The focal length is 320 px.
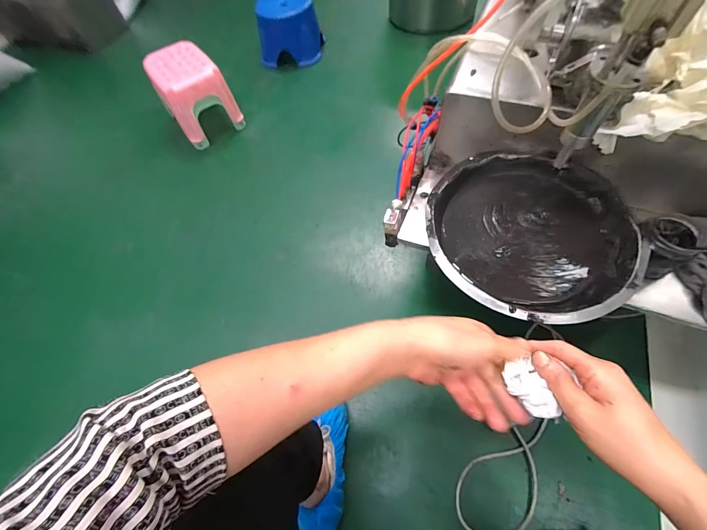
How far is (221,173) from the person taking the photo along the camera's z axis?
97.6 centimetres

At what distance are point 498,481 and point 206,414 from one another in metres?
0.604

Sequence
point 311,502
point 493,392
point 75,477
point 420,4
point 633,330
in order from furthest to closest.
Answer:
point 420,4 → point 633,330 → point 311,502 → point 493,392 → point 75,477

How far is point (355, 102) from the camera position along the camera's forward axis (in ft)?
3.762

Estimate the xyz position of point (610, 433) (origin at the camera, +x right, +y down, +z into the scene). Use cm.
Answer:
(18.9, 12.4, 23.5)

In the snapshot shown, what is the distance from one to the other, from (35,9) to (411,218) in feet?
5.370

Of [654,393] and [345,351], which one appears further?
[654,393]

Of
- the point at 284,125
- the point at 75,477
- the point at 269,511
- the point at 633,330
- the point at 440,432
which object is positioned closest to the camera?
the point at 75,477

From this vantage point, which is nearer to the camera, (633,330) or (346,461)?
(346,461)

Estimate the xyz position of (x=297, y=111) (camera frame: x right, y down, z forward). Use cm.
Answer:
(-19.6, -54.2, 112.6)

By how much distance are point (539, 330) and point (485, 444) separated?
0.896ft

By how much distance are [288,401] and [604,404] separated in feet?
0.773

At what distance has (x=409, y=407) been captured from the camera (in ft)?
2.172

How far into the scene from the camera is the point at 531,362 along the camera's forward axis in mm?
295

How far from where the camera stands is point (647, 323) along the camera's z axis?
2.292 ft

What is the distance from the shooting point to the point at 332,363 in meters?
0.241

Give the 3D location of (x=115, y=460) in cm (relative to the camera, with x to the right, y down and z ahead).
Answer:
(-12.9, 10.6, 17.3)

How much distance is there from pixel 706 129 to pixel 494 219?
0.236m

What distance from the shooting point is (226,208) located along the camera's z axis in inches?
37.18

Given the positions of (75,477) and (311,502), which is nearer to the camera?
(75,477)

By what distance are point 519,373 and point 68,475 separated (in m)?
0.327

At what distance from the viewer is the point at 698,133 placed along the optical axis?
37.0 cm

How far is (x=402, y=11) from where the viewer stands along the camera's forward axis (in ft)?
4.333
